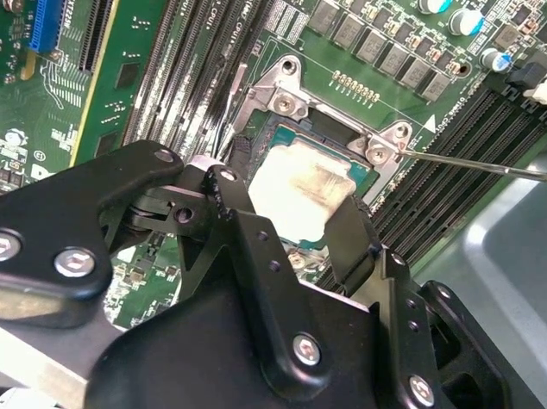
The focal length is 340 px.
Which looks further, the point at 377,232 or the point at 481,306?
the point at 377,232

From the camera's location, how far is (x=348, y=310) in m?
0.088

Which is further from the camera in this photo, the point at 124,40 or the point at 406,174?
the point at 406,174

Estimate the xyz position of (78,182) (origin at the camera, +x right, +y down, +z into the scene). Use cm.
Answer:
(-4.4, -0.5, 7.7)

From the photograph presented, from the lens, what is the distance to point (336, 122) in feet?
0.476

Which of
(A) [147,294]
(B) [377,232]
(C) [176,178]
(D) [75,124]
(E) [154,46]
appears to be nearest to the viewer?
(C) [176,178]

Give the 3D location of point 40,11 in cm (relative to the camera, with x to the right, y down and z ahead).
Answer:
(-8.0, -6.6, 11.6)

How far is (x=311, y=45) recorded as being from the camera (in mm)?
130

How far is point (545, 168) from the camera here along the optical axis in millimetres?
155

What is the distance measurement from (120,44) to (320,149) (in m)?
0.084

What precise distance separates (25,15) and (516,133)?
0.192 m

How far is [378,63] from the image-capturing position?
128mm

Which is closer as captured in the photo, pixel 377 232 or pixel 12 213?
pixel 12 213

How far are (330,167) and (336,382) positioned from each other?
0.317 ft

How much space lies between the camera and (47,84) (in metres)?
0.138

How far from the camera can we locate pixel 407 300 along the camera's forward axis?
0.094m

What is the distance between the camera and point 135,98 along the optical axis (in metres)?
0.135

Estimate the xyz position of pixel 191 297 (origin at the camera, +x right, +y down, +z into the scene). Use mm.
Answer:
(-17, 19, 70)

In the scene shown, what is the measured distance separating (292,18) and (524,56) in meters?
0.089

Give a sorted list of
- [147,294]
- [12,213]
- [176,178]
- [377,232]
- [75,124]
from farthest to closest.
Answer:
[147,294], [377,232], [75,124], [176,178], [12,213]

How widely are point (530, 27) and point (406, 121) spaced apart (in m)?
0.053

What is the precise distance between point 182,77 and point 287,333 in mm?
111

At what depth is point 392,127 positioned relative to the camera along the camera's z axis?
14.6cm
